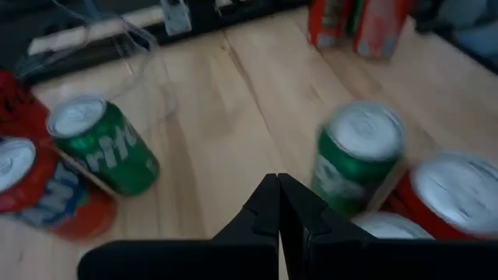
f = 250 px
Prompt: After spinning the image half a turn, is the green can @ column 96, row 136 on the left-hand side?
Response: no

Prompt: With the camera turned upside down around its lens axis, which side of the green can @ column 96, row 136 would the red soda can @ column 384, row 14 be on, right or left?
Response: left

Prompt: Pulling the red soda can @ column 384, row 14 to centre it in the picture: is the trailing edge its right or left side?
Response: right

